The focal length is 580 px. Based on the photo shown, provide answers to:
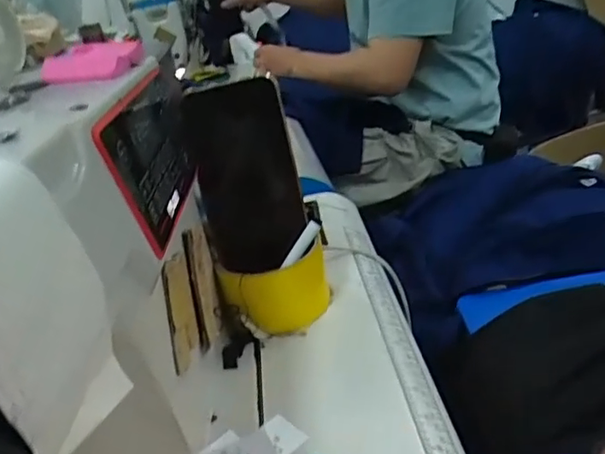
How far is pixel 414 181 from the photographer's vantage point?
1148 mm

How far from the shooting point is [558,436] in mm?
650

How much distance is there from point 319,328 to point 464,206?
62.8 centimetres

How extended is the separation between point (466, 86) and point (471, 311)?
0.429m

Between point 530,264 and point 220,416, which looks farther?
point 530,264

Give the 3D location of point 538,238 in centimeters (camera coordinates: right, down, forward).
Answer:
(37.8, 1.8, 93.1)

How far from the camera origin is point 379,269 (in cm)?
54.0

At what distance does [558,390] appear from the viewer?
2.147ft

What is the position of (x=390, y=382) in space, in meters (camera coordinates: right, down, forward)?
(0.058, 0.103, 0.384)

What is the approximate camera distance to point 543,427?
65.2cm

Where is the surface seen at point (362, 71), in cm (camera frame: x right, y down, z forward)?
(11.5, -29.8, 111.4)

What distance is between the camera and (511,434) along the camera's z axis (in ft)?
2.148

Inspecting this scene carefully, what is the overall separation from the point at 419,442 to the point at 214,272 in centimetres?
19.7

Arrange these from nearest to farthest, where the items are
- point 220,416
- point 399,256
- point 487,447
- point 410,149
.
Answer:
point 220,416, point 487,447, point 399,256, point 410,149

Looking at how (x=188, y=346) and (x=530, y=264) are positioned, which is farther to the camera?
(x=530, y=264)

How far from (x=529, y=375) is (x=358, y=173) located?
0.566 meters

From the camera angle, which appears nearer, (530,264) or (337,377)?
(337,377)

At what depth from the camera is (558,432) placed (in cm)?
65.0

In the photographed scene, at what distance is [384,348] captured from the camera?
1.371ft

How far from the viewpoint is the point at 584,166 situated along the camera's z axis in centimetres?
108.6

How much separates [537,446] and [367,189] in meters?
0.600

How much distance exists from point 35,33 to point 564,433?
4.655 feet

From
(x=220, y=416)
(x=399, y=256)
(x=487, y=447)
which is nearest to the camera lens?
(x=220, y=416)
